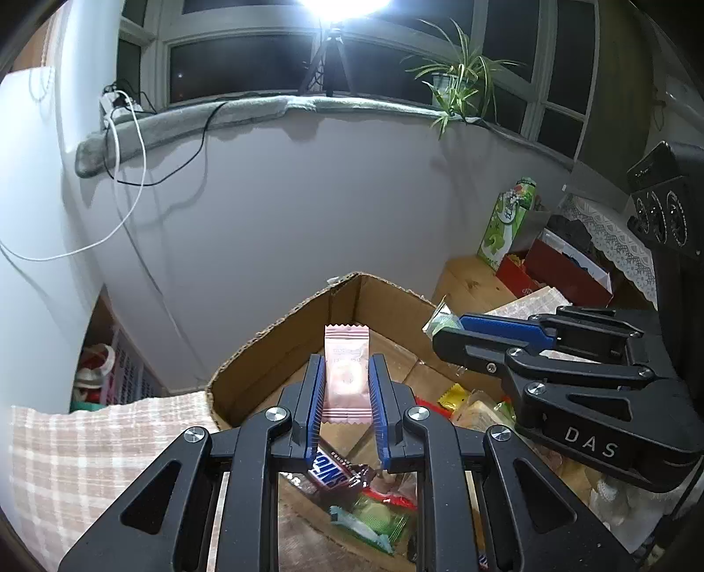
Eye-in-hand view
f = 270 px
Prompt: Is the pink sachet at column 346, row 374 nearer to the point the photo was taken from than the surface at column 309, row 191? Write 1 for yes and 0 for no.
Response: 1

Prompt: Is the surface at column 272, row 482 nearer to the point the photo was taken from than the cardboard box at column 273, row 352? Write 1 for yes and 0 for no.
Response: 1

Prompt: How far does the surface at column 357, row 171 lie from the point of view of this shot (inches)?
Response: 20.4

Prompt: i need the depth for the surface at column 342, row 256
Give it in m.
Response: 0.651

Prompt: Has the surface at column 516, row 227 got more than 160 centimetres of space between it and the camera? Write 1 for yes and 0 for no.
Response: 0

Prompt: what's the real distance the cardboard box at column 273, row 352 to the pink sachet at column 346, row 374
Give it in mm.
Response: 85

